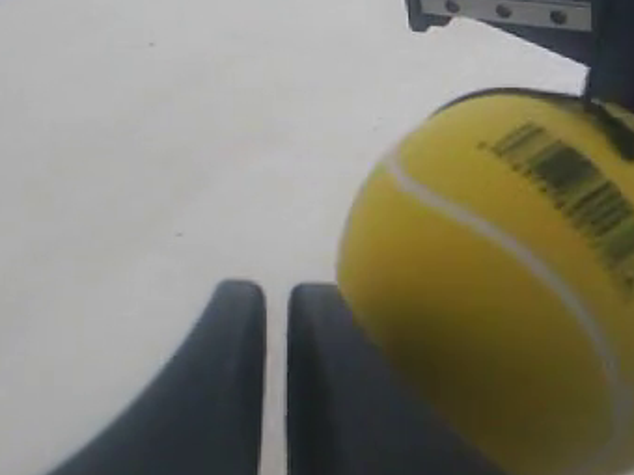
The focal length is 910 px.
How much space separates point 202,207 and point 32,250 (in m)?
0.101

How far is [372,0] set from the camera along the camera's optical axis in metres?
0.836

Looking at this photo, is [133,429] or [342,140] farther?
[342,140]

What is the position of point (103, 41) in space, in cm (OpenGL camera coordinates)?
(-17.9, 16.4, -75.2)

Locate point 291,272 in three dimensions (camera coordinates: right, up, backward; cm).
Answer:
(-1.4, -1.9, -50.6)

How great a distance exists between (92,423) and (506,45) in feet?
1.609

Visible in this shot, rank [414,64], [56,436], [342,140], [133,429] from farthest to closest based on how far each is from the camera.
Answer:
1. [414,64]
2. [342,140]
3. [56,436]
4. [133,429]

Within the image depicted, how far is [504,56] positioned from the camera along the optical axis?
2.430 ft

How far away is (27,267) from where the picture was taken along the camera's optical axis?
505 millimetres

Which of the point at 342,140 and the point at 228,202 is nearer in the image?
the point at 228,202

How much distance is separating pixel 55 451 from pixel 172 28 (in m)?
0.460

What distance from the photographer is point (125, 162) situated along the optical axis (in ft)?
1.951

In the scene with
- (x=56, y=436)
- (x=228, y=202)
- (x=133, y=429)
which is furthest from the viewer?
(x=228, y=202)

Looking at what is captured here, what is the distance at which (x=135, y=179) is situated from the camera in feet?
1.904

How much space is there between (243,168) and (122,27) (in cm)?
26.1

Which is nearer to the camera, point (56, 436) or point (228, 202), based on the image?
point (56, 436)

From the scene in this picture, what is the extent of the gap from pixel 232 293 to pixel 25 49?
685mm

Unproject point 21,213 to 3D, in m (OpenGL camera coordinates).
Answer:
(-0.177, 0.015, -0.547)

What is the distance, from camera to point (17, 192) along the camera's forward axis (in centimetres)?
56.4

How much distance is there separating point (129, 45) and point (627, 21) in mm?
562

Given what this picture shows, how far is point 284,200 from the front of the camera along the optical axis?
0.565 m

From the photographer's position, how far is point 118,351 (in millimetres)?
455

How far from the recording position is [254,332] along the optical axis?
10.4 centimetres
